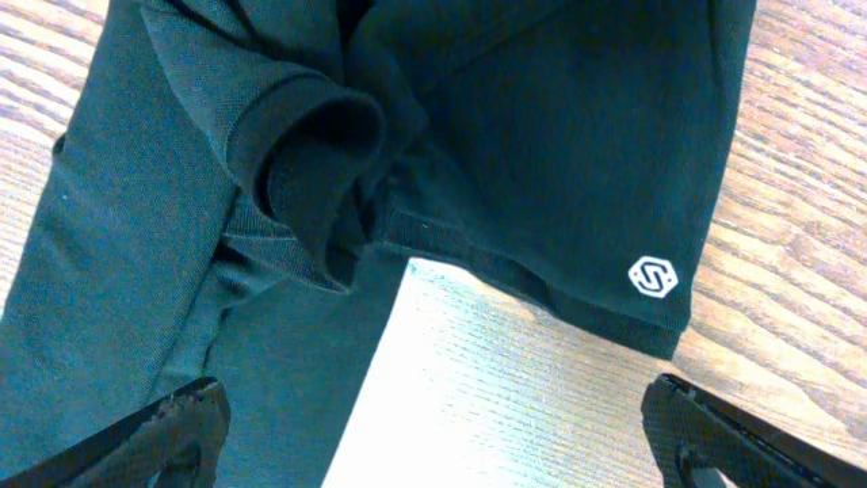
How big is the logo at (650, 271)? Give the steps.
True size ≈ 1.9 cm
Edge pixels: (640, 258), (667, 292)
Size in the image = √((667 - 640)² + (292 - 258)²) = 43 px
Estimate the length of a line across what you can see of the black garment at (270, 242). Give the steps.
True size ≈ 27.2 cm
Edge pixels: (27, 242), (702, 242)
Size in the image = 702 - 27 = 675 px
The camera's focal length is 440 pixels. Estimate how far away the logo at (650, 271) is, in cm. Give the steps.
Distance = focal length × true size / size in the image = 440 × 1.9 / 43 = 19.4 cm
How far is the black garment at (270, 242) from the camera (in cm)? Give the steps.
Distance = focal length × true size / size in the image = 440 × 27.2 / 675 = 17.7 cm
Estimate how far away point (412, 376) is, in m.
0.204
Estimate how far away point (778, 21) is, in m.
0.179
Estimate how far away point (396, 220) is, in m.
0.177
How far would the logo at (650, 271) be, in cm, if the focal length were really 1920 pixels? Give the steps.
Distance = focal length × true size / size in the image = 1920 × 1.9 / 43 = 84.8 cm
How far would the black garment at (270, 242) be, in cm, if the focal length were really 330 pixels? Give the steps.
Distance = focal length × true size / size in the image = 330 × 27.2 / 675 = 13.3 cm
